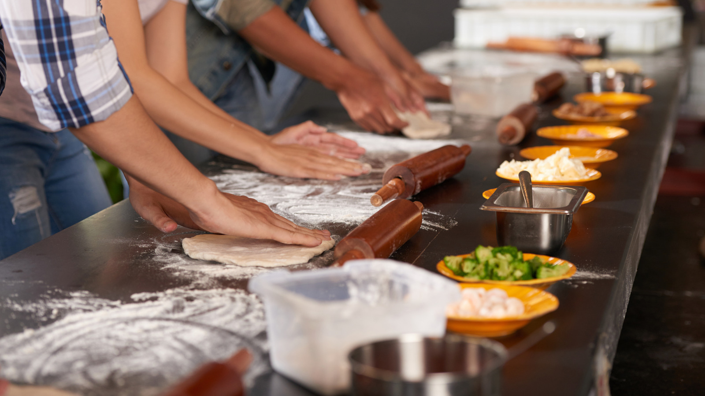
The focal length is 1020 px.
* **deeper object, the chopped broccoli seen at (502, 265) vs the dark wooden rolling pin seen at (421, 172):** the dark wooden rolling pin
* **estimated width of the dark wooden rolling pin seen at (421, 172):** 6 cm
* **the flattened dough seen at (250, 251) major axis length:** 23 cm
